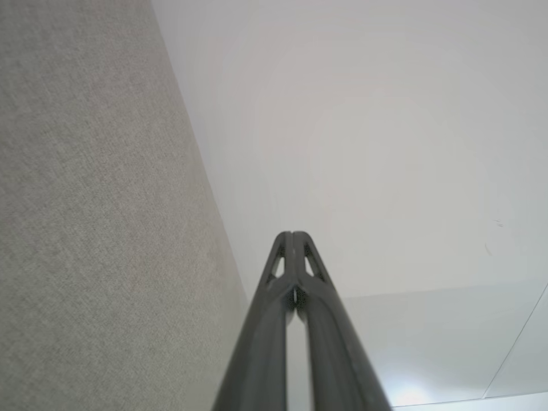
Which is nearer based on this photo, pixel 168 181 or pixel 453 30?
pixel 168 181

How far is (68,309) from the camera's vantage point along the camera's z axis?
17.9 centimetres

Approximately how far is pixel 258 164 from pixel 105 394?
19.05 inches

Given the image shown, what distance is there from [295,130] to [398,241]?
390mm

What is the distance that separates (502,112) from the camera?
477mm

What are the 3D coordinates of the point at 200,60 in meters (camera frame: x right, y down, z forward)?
(-0.132, -0.263, 0.512)

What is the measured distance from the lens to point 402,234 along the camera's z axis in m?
0.69

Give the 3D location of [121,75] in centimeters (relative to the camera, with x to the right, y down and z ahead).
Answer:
(-13.2, -11.3, 24.9)

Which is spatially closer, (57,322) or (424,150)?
(57,322)

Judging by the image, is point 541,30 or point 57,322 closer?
point 57,322

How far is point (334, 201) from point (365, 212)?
82mm

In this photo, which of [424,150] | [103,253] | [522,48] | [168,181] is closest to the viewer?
[103,253]

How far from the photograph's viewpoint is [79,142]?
198 millimetres

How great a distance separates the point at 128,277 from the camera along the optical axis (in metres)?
0.23

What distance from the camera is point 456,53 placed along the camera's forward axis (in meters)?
0.44

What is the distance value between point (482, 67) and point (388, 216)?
353 mm

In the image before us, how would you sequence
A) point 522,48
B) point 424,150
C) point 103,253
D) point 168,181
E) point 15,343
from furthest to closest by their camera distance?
point 424,150, point 522,48, point 168,181, point 103,253, point 15,343

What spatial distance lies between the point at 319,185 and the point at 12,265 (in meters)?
0.55

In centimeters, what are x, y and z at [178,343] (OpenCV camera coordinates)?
(-9.5, 13.9, 29.4)

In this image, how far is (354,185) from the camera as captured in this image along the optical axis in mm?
624

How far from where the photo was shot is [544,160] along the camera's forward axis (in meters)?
0.52

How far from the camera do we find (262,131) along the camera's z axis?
57.8 cm

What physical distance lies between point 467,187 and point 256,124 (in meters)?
0.47
